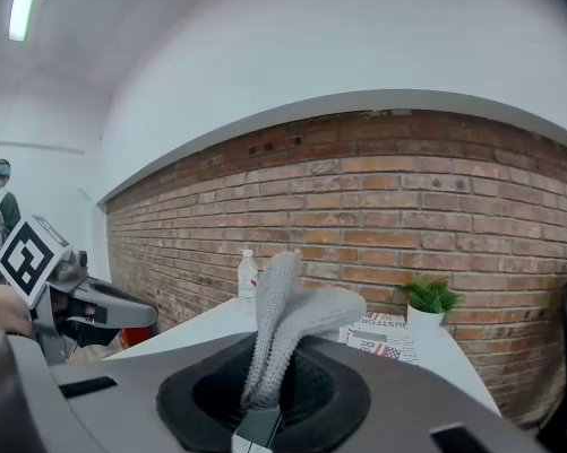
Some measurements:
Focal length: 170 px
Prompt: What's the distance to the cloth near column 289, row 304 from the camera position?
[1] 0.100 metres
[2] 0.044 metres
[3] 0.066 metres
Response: [1] 0.100 metres

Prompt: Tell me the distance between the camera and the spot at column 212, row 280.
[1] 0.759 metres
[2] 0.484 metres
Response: [1] 0.759 metres

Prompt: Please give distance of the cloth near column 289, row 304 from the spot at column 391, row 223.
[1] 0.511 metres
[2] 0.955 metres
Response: [1] 0.511 metres

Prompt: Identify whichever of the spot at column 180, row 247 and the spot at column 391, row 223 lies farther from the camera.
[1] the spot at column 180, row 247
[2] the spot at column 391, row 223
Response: [1] the spot at column 180, row 247

